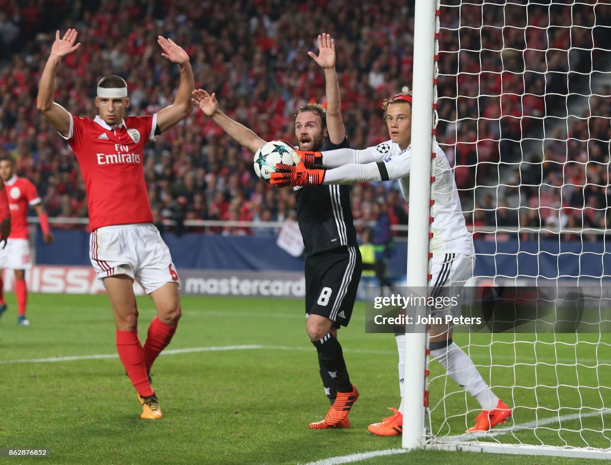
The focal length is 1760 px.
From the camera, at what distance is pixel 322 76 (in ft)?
151

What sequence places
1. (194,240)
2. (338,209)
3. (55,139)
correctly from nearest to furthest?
(338,209) → (194,240) → (55,139)

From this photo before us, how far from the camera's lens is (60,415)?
1195cm

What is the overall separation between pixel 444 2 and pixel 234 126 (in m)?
32.6

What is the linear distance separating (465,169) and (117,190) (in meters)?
22.4

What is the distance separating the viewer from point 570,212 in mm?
33250

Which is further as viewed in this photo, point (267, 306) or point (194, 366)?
point (267, 306)

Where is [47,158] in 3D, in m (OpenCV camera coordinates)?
(-6.57, -1.88, 44.91)

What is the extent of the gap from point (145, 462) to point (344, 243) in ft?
9.42

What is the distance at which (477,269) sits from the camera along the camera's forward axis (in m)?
32.4

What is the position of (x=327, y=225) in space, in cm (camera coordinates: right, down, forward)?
(15, -4, 1175)

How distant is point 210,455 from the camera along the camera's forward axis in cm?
969

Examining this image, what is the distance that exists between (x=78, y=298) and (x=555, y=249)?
976 cm

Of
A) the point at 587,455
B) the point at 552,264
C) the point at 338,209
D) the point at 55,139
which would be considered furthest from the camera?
the point at 55,139

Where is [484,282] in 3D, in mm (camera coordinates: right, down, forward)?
(3017, 836, 29797)

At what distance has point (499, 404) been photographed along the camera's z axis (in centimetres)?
1171

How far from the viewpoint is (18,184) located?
24.8 metres

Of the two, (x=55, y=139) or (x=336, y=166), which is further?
(x=55, y=139)

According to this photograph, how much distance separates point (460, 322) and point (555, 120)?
27528mm

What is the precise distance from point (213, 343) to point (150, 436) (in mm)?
10940

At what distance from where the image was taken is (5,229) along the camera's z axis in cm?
1298

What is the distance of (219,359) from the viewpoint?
1877 cm

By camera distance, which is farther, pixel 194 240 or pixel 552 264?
pixel 194 240
